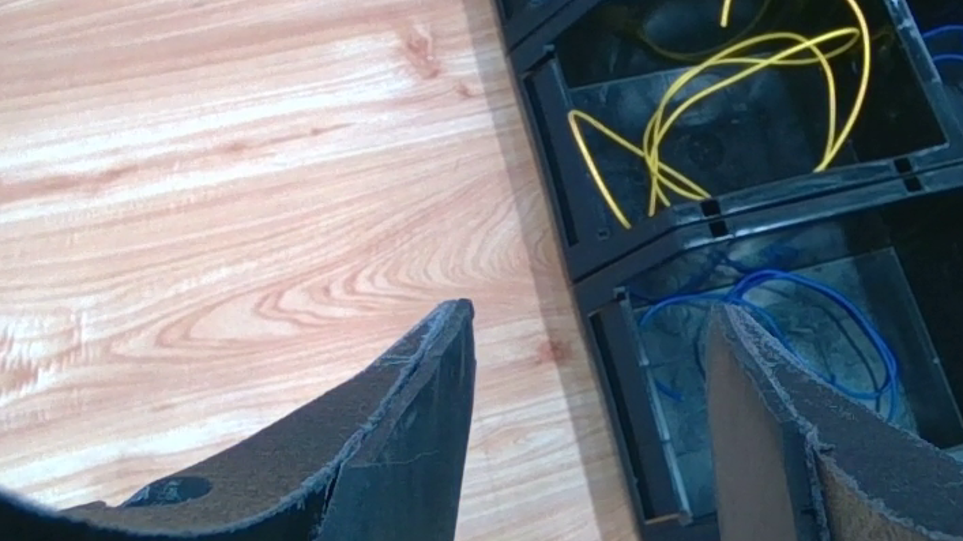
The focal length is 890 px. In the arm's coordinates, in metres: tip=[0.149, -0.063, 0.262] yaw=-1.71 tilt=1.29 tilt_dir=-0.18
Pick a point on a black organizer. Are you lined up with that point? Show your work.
Black organizer: at (888, 225)
Where the gripper would land if lowered straight down: (506, 496)
Offset right in the image ≈ 0.168 m
Offset up in the image ≈ 0.119 m
Image right, in the arm's axes = (cos(yaw), sin(yaw)) = (cos(-1.71), sin(-1.71)) = (-0.139, -0.990)
Image up, in the arm's axes = (-sin(yaw), cos(yaw)) = (0.990, -0.139)
Move = offset right × image right + offset up × image up = 0.168 × (-0.139, -0.990) + 0.119 × (0.990, -0.139) = (0.094, -0.183) m
Target = tip + move = (0.149, -0.063) + (0.094, -0.183) = (0.243, -0.246) m
Length of the move = √(0.094² + (-0.183)²) = 0.206 m
Lined up (within 0.02 m)? 0.206 ≥ 0.02, so no
